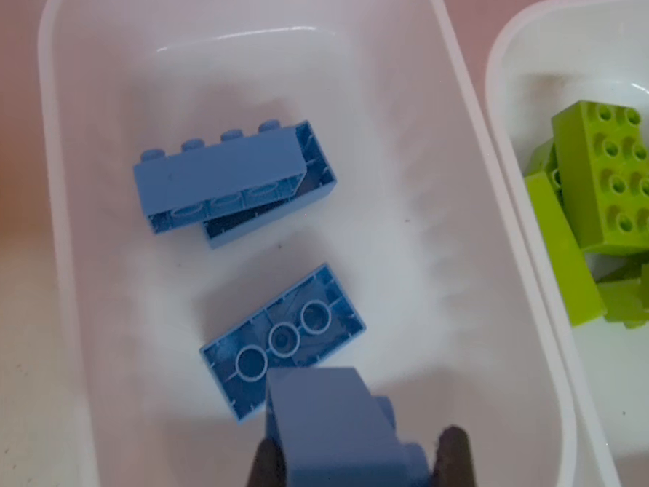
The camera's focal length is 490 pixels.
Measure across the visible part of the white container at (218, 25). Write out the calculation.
Real size ≈ 16.3 cm
Opposite edges: (62, 299), (514, 220)
Size in the image = √((514 − 62)² + (299 − 220)²) = 459 px
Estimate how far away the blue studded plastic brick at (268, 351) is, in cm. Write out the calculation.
Real size ≈ 6.3 cm
Opposite edges: (219, 385), (346, 298)
Size in the image = √((346 − 219)² + (385 − 298)²) = 154 px
Distance = focal length × real size / size in the image = 490 × 6.3 / 154 = 20.0 cm
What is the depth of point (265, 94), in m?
0.26
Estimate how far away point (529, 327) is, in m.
0.18
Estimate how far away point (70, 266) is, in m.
0.16
